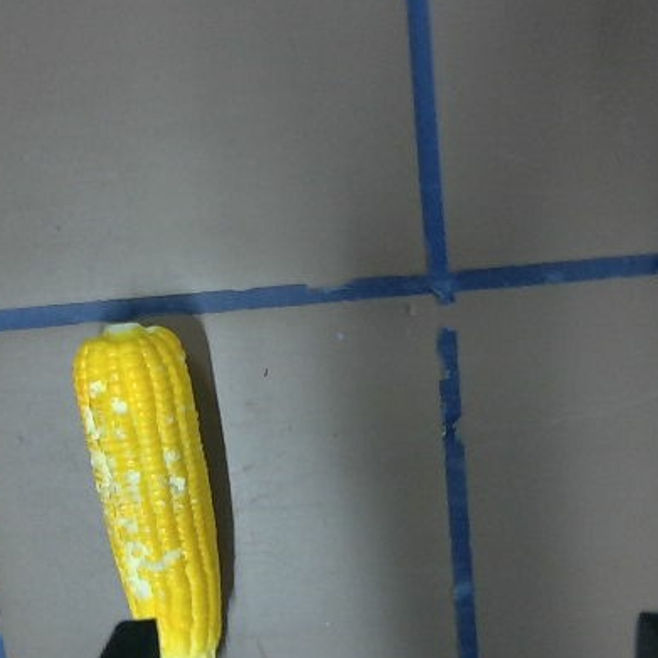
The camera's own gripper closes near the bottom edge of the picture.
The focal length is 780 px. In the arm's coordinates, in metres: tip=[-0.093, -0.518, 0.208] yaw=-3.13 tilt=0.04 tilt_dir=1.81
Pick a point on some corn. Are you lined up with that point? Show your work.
Corn: pixel (130, 371)
Where the gripper would land: (355, 405)
Error right in the picture ≈ -0.094 m
Error up in the picture ≈ 0.028 m
Picture right, in the arm's axes = (cos(yaw), sin(yaw)) = (cos(-3.13), sin(-3.13)) = (-1.000, -0.012)
Picture up, in the arm's axes = (-sin(yaw), cos(yaw)) = (0.012, -1.000)
Move = error right × picture right + error up × picture up = -0.094 × (-1.000, -0.012) + 0.028 × (0.012, -1.000) = (0.094, -0.027) m
Target = tip + move = (-0.093, -0.518) + (0.094, -0.027) = (0.001, -0.545) m
Length of the move = √(0.094² + (-0.027)²) = 0.098 m
Lined up (within 0.02 m)? 0.098 ≥ 0.02, so no
